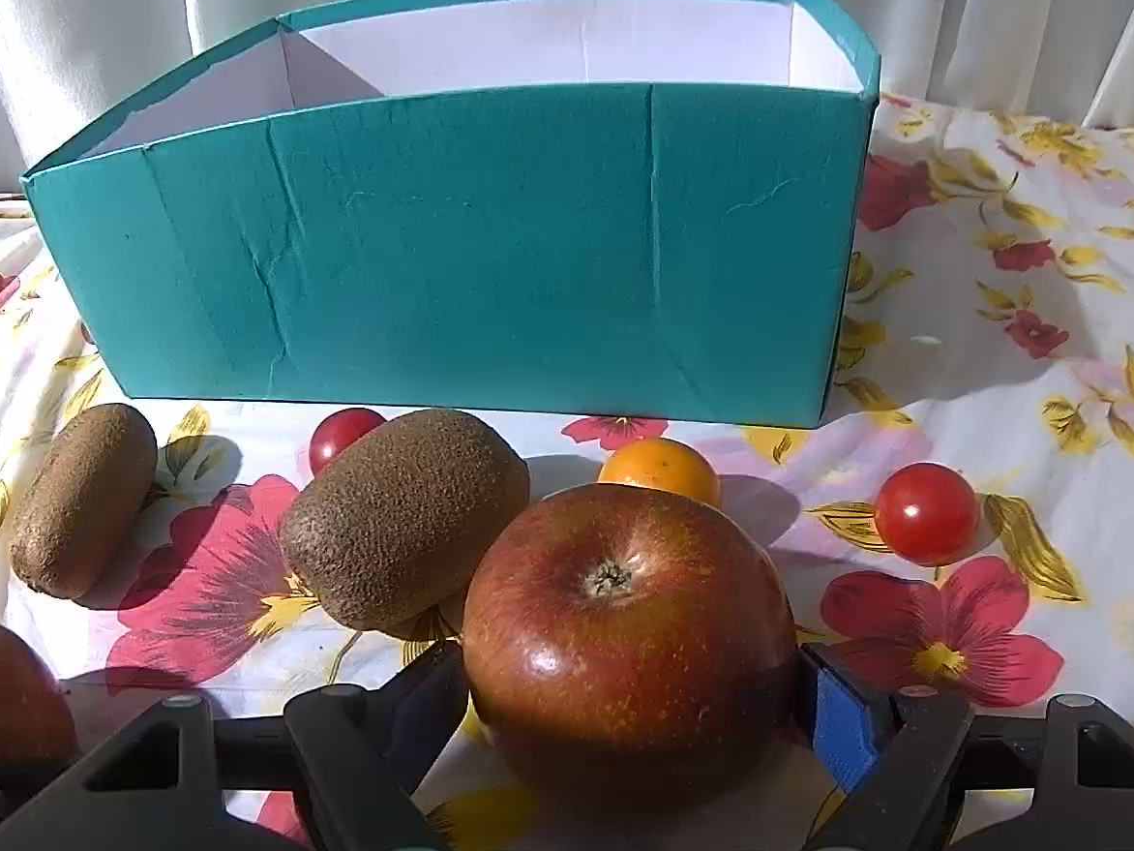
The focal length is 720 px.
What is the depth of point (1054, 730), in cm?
7.5
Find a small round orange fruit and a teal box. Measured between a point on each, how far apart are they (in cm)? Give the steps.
Small round orange fruit: pixel (651, 461), depth ≈ 18.2 cm
Teal box: pixel (586, 194), depth ≈ 17.1 cm
Difference in the image plane ≈ 6.9 cm
Depth difference = 18.2 - 17.1 = 1.1 cm
Total distance = √(difference in the image plane² + depth difference²) = √(6.9² + 1.1²) = 7.0 cm
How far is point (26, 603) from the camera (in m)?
0.187
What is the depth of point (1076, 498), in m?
0.204
